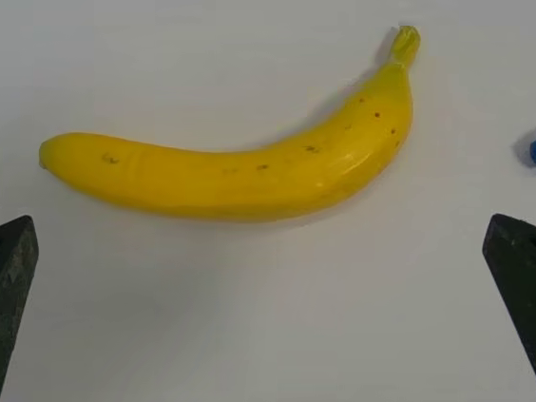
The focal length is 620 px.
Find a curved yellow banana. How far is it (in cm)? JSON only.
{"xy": [280, 181], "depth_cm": 27.2}
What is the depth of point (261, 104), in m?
0.32
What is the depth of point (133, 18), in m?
0.34
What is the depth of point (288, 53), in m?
0.31
